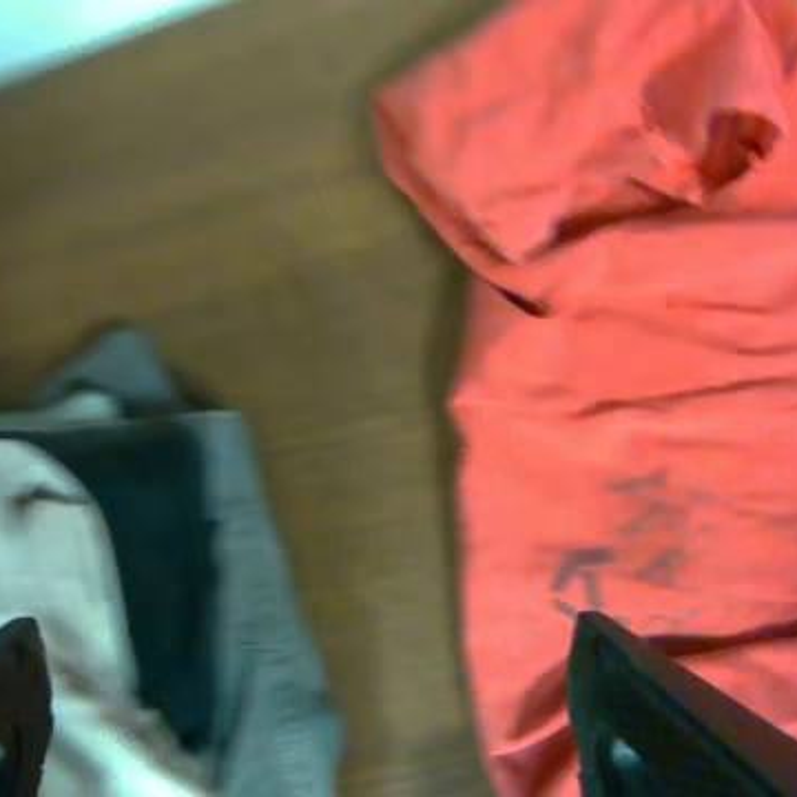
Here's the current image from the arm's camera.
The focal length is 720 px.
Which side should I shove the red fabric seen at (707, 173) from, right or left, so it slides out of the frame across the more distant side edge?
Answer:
Right.
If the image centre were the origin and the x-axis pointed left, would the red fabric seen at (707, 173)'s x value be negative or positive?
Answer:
Negative.
